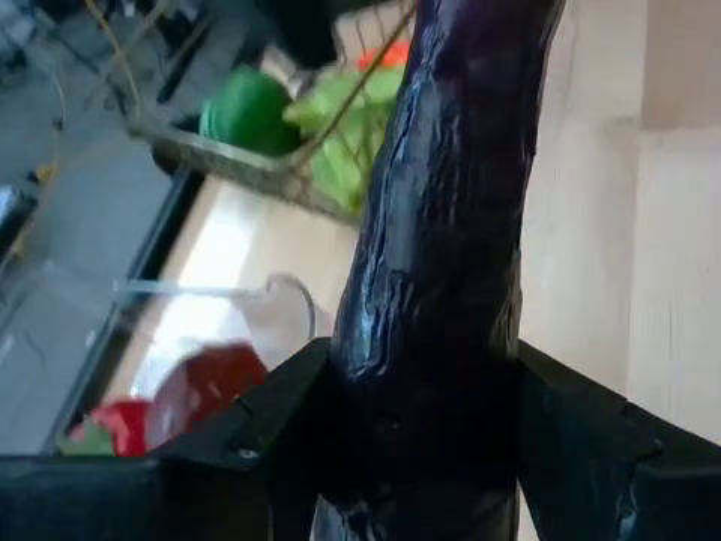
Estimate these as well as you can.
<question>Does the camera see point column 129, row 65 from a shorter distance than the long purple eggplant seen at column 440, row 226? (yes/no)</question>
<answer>no</answer>
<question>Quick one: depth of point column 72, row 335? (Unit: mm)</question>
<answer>442 millimeters</answer>
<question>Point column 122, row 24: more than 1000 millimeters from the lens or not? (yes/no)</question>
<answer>yes</answer>
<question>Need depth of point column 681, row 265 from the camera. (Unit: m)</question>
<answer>0.239 meters</answer>
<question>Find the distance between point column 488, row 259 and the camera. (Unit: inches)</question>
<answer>3.1 inches</answer>
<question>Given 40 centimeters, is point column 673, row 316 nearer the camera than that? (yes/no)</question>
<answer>yes</answer>
